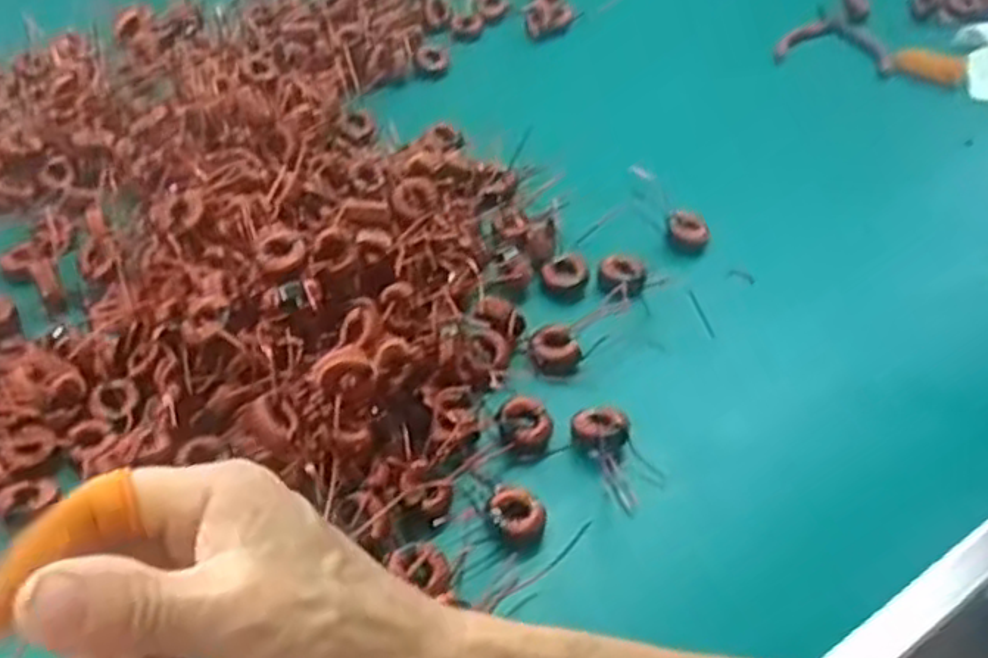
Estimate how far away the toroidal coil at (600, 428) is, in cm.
46.4
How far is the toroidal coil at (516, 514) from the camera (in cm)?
43.1
